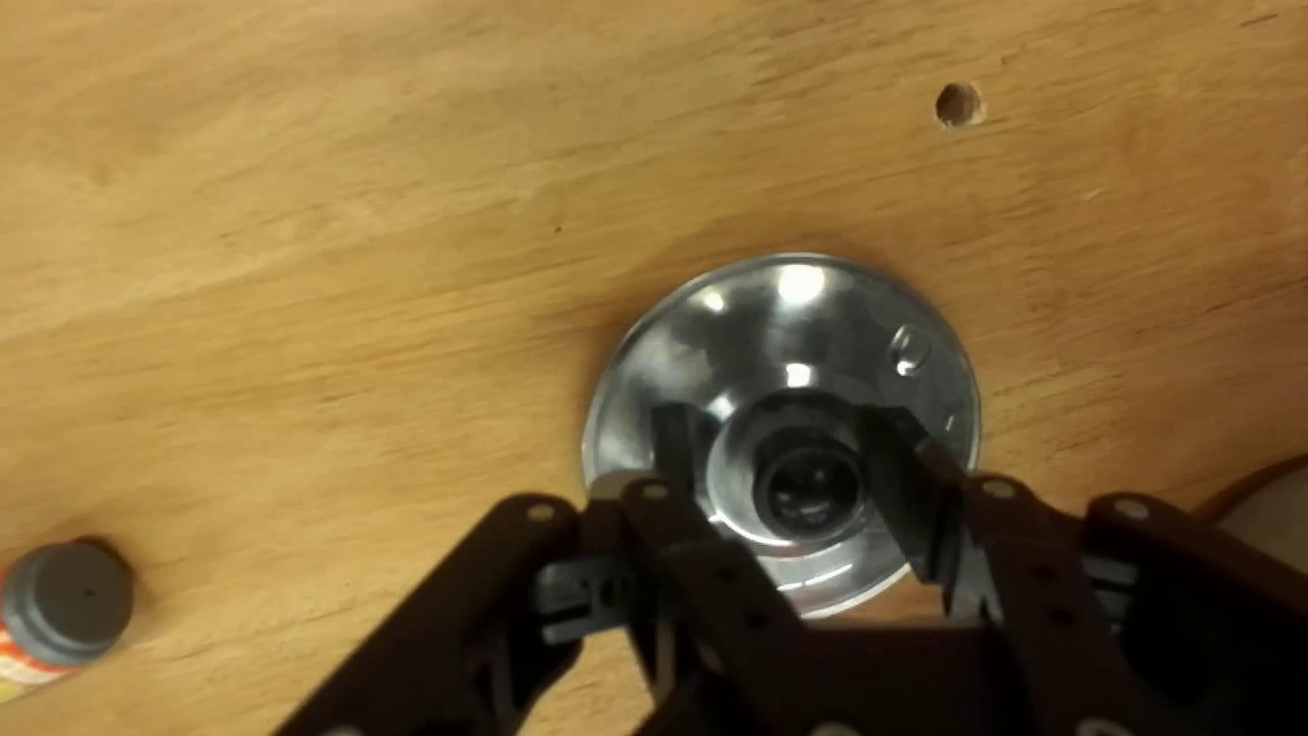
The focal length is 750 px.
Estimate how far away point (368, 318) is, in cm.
16.9
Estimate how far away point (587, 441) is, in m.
0.177
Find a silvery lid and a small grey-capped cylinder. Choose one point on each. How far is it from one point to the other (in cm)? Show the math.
Silvery lid: pixel (776, 318), depth ≈ 16.5 cm
Small grey-capped cylinder: pixel (76, 603), depth ≈ 16.5 cm
Offset in the image plane ≈ 16.6 cm
Depth offset = 16.5 - 16.5 = 0.0 cm
Total distance = √(offset in the image plane² + depth offset²) = √(16.6² + 0.0²) = 16.6 cm
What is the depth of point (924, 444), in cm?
14.6
